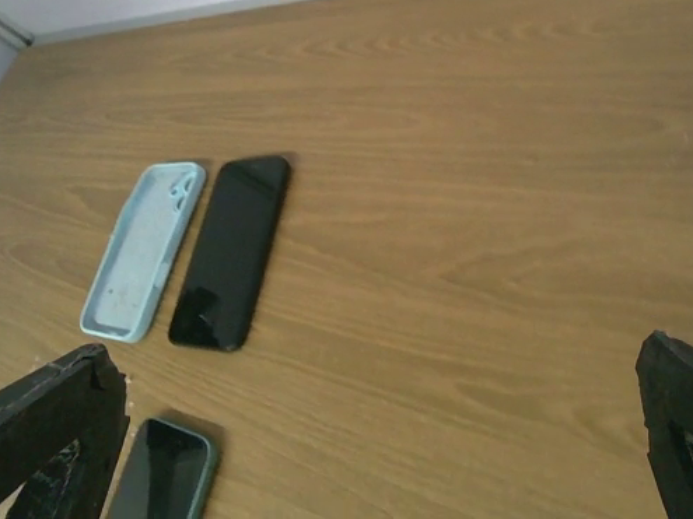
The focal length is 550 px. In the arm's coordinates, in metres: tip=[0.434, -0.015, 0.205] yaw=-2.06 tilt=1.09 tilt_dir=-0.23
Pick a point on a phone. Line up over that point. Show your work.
Phone: pixel (228, 260)
Where the gripper would land: (580, 467)
Error right in the picture ≈ -0.215 m
Error up in the picture ≈ 0.145 m
Picture right, in the arm's axes = (cos(yaw), sin(yaw)) = (cos(-2.06), sin(-2.06)) = (-0.470, -0.883)
Picture up, in the arm's axes = (-sin(yaw), cos(yaw)) = (0.883, -0.470)
Move = error right × picture right + error up × picture up = -0.215 × (-0.470, -0.883) + 0.145 × (0.883, -0.470) = (0.229, 0.122) m
Goal = tip + move = (0.434, -0.015) + (0.229, 0.122) = (0.663, 0.107) m
Length of the move = √(0.229² + 0.122²) = 0.259 m
Lined up before the move (within 0.02 m)? 0.259 ≥ 0.02, so no
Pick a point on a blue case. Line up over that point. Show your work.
Blue case: pixel (150, 225)
Where the gripper would land: (580, 467)
Error right in the picture ≈ -0.314 m
Error up in the picture ≈ 0.200 m
Picture right, in the arm's axes = (cos(yaw), sin(yaw)) = (cos(-2.06), sin(-2.06)) = (-0.470, -0.883)
Picture up, in the arm's axes = (-sin(yaw), cos(yaw)) = (0.883, -0.470)
Move = error right × picture right + error up × picture up = -0.314 × (-0.470, -0.883) + 0.200 × (0.883, -0.470) = (0.324, 0.183) m
Goal = tip + move = (0.434, -0.015) + (0.324, 0.183) = (0.758, 0.168) m
Length of the move = √(0.324² + 0.183²) = 0.372 m
Lined up before the move (within 0.02 m)? 0.372 ≥ 0.02, so no
